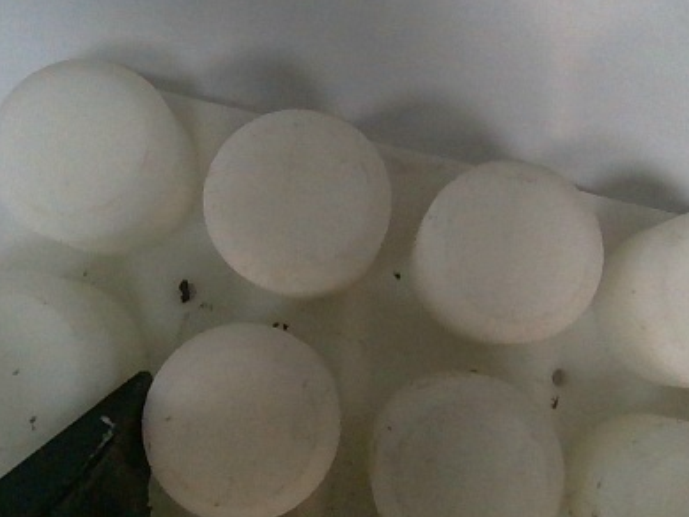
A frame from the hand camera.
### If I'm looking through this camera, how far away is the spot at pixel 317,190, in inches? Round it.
about 4in

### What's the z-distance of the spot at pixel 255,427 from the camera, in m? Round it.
about 0.09m

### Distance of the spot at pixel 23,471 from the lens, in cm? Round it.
about 8cm

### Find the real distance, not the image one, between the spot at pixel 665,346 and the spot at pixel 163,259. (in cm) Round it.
about 8cm

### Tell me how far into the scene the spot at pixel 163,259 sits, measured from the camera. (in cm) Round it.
about 11cm

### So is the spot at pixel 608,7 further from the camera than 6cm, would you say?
yes

